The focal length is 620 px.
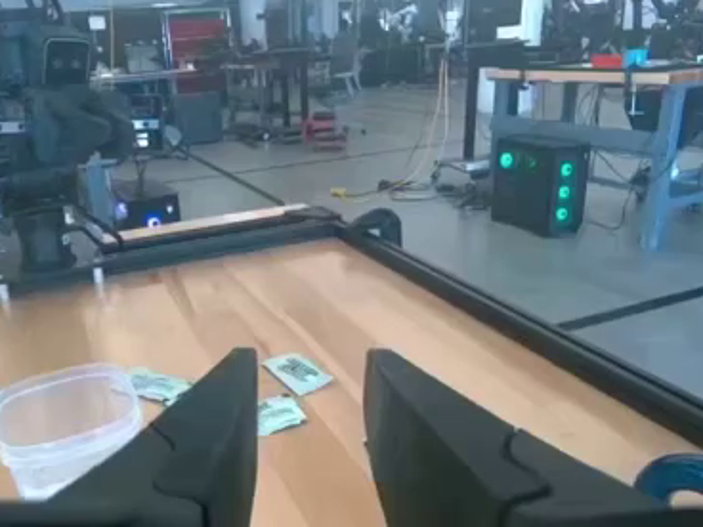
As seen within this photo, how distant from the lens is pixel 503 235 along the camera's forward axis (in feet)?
11.729

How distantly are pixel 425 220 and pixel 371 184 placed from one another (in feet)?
1.314

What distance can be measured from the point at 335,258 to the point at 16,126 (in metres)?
0.384

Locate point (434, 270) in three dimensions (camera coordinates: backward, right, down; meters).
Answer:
(-0.667, 0.084, 0.008)

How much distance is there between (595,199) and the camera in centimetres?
389.8

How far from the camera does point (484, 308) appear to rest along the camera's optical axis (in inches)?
22.84

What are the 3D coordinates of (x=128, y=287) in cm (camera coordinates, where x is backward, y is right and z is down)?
(-66.8, -25.3, 2.7)

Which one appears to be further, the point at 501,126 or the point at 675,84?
the point at 501,126

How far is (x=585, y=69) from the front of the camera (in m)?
2.775

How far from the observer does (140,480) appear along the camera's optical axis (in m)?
0.057

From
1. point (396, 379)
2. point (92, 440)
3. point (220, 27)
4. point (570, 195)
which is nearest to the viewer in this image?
point (396, 379)

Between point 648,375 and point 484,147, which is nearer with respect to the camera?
point 648,375

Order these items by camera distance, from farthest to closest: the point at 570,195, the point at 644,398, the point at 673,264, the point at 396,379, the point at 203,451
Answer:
the point at 570,195
the point at 673,264
the point at 644,398
the point at 396,379
the point at 203,451

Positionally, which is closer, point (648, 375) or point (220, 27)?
point (648, 375)

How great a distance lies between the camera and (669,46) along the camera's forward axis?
298.3 cm

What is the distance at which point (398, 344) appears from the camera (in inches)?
20.99

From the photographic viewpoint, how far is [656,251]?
327.0 centimetres

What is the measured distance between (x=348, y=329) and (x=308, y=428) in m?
0.160

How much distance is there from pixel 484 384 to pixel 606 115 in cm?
372.4

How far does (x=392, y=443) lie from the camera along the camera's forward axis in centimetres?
9.0

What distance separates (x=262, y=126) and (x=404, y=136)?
3.281 ft

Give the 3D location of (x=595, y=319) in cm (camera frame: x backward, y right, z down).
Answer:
(-252.3, 91.8, 22.0)

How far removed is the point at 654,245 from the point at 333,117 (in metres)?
2.167
